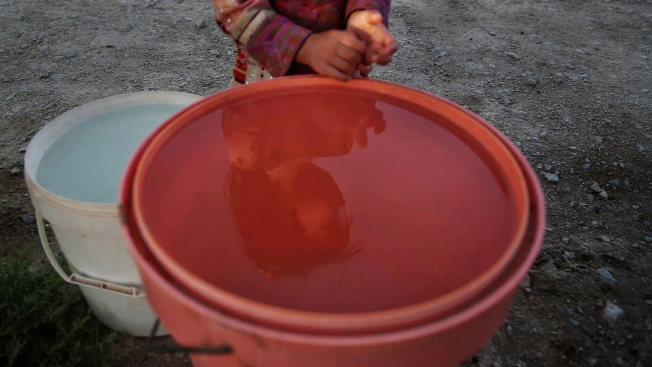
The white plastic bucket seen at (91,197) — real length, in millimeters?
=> 296 millimeters
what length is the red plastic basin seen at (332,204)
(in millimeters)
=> 402 millimeters
